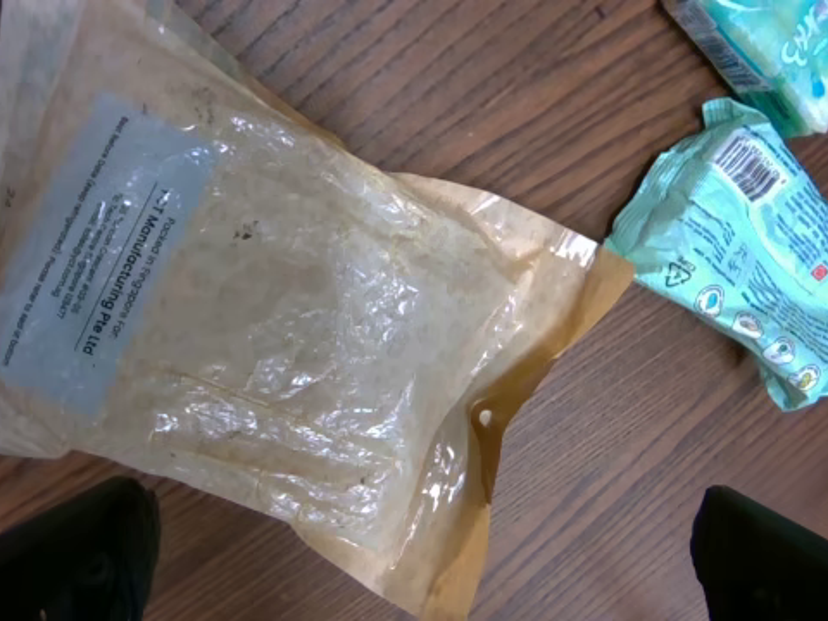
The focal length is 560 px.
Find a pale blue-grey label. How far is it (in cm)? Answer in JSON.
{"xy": [83, 273], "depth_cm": 14.1}
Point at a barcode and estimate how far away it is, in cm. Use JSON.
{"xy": [751, 169], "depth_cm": 20.2}
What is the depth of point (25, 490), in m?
0.199
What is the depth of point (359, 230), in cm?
16.4
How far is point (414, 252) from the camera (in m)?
0.173
